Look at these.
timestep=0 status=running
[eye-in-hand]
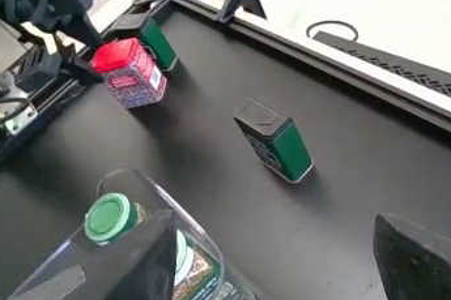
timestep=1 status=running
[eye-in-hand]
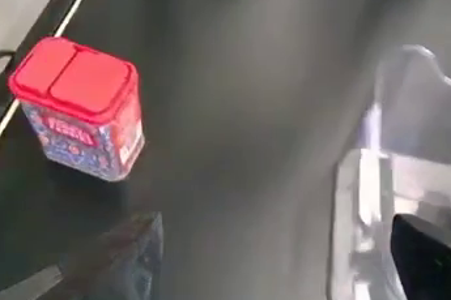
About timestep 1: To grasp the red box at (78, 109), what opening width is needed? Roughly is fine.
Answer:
89 mm.
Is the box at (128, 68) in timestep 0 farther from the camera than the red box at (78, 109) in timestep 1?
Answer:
Yes.
